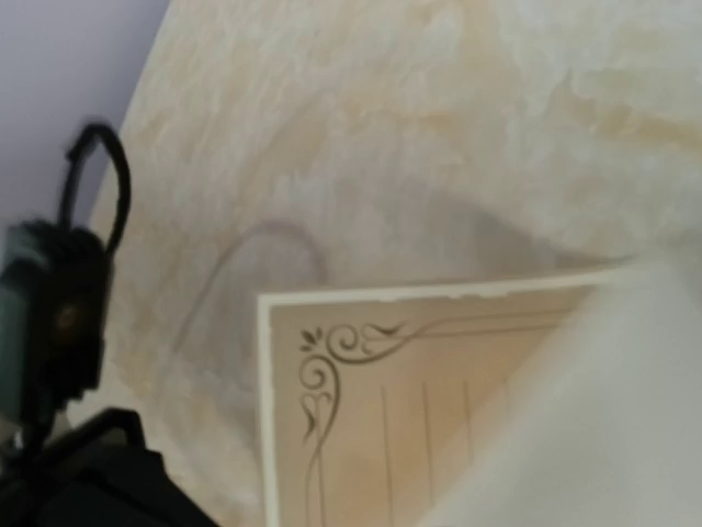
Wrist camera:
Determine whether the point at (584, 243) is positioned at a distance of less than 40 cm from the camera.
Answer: Yes.
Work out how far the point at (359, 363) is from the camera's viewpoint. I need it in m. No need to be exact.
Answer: 0.16
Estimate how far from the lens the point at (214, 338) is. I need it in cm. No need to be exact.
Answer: 32
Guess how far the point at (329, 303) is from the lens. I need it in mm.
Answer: 163
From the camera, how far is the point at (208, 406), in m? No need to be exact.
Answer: 0.31
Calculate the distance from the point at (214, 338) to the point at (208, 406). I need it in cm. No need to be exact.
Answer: 4
